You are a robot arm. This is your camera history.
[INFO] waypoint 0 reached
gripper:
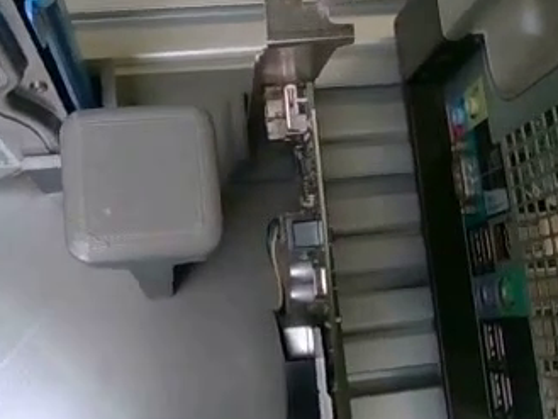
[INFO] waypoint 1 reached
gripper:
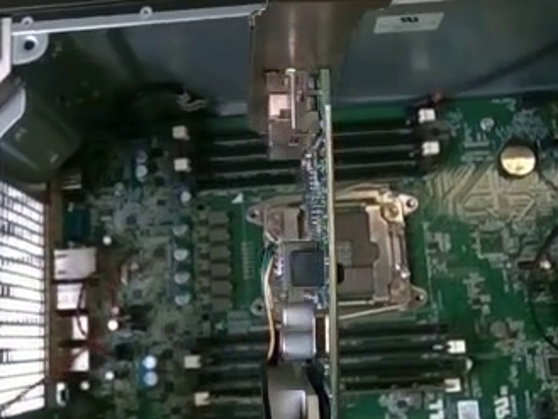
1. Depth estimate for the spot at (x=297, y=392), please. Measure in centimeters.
The spot at (x=297, y=392) has a depth from the camera of 13.8 centimeters.
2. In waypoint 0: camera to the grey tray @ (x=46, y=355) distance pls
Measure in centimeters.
The camera sees the grey tray @ (x=46, y=355) at a depth of 24.0 centimeters.
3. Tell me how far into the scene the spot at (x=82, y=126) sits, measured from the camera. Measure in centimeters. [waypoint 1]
The estimated depth of the spot at (x=82, y=126) from the camera is 36.5 centimeters.
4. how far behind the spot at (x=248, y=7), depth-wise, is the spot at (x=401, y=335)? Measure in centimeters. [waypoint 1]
Subtracting the depth of the spot at (x=248, y=7) from that of the spot at (x=401, y=335) gives 12.0 centimeters.
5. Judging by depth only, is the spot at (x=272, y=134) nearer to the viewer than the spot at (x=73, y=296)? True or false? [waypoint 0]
True.
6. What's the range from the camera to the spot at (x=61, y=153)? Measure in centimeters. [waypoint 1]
Measured from the camera, the spot at (x=61, y=153) is 35.2 centimeters away.
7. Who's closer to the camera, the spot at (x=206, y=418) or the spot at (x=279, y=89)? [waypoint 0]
Comparing the spot at (x=206, y=418) and the spot at (x=279, y=89), the smaller distance from the camera belongs to the spot at (x=279, y=89).
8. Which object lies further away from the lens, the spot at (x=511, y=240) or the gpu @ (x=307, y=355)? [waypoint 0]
When the spot at (x=511, y=240) and the gpu @ (x=307, y=355) are compared by camera distance, the farther is the spot at (x=511, y=240).
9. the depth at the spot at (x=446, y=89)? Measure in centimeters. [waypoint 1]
Seen from the camera, the spot at (x=446, y=89) lies at a depth of 40.0 centimeters.
